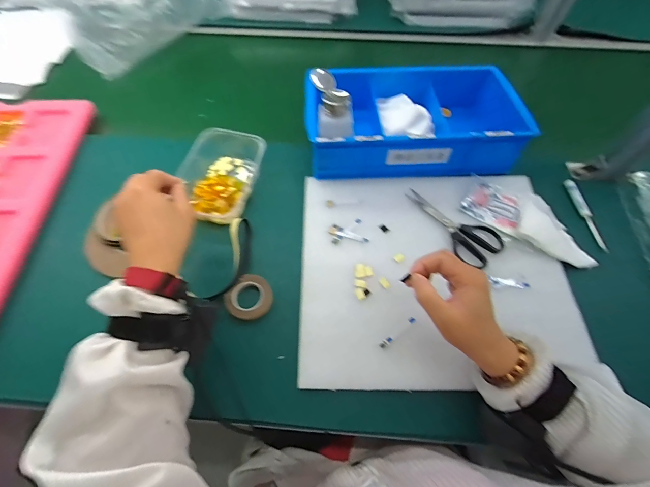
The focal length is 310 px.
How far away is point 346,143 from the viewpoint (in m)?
0.457

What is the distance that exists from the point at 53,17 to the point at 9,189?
0.516m

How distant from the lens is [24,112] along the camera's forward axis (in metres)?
0.577

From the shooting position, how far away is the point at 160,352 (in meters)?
0.306

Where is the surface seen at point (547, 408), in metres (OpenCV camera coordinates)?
(0.226, 0.167, 0.309)

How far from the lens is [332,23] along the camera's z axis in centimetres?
77.8

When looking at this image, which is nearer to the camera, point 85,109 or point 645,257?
point 645,257

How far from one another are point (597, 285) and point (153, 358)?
573mm

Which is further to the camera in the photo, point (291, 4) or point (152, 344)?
point (291, 4)

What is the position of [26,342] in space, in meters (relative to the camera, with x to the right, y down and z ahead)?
(-0.421, 0.140, 0.433)

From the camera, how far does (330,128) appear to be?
0.445 m

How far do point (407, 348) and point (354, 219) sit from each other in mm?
205

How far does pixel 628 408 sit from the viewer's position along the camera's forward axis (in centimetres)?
29.6

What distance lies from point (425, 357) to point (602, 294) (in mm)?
282

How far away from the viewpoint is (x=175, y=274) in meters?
0.321

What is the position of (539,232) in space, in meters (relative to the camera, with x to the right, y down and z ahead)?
(0.316, -0.017, 0.449)

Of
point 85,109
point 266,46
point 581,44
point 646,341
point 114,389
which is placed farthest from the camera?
point 266,46

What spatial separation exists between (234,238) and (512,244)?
406mm

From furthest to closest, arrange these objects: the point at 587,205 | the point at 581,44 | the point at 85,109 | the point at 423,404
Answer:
the point at 581,44, the point at 85,109, the point at 587,205, the point at 423,404

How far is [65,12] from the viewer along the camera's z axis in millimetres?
730

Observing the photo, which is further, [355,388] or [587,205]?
[587,205]

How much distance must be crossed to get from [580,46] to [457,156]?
481mm

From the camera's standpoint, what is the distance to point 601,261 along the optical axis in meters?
0.433
